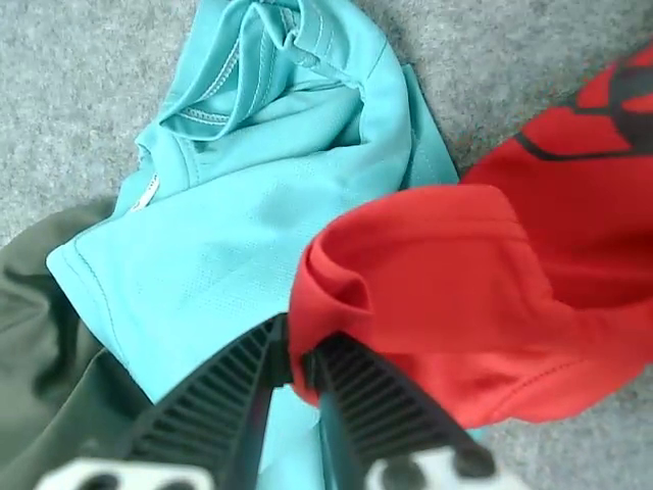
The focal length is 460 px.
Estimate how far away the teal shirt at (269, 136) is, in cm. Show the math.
True size ≈ 17.6 cm
Opposite edges: (65, 291), (388, 46)
Size in the image = √((388 - 65)² + (291 - 46)²) = 405 px
Depth = focal length · true size / size in the image = 460 · 17.6 / 405 = 20.0 cm
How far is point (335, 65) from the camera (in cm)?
18.2
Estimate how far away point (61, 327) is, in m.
0.224
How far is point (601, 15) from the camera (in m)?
0.192
